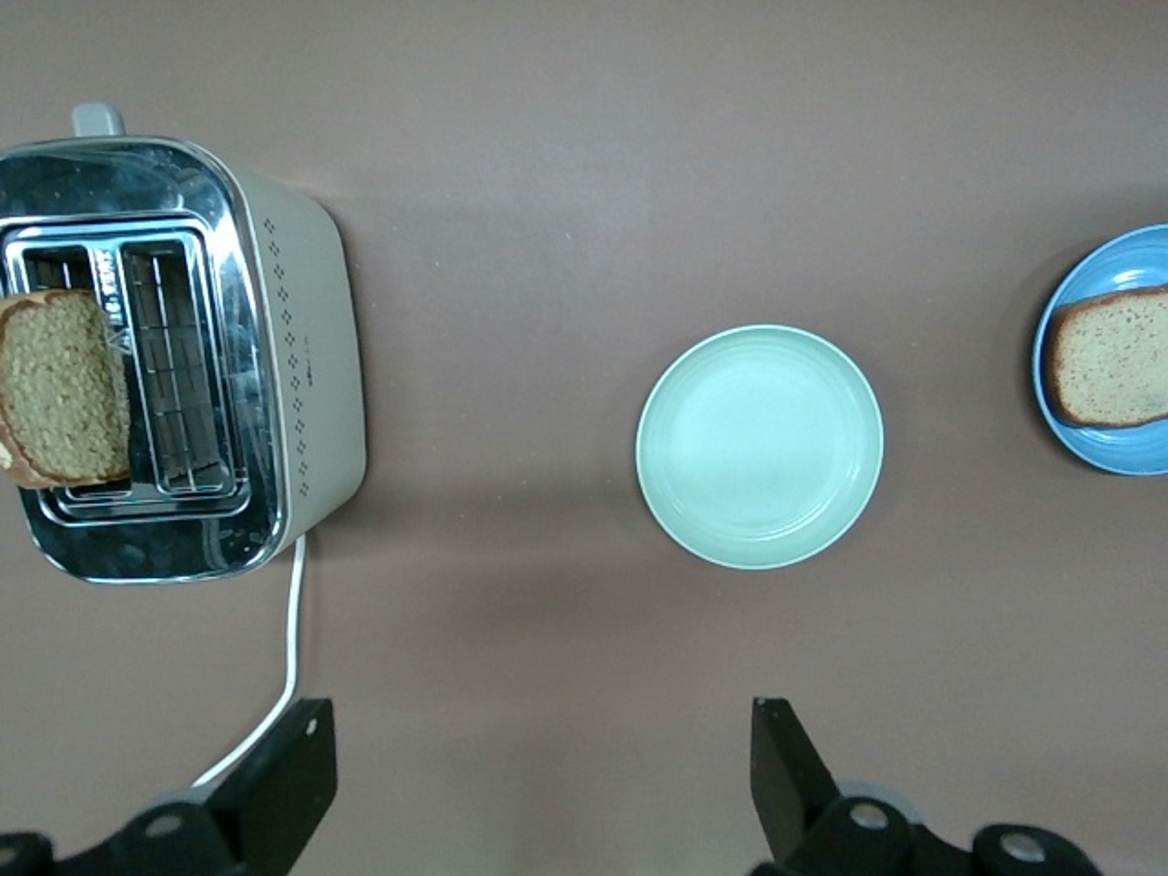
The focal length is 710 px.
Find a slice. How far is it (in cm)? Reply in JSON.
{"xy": [64, 384], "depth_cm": 38.0}
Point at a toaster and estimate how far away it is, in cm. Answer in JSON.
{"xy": [312, 365], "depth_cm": 45.7}
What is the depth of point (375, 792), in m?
0.634
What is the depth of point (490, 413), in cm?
58.0
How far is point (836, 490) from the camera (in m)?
0.583
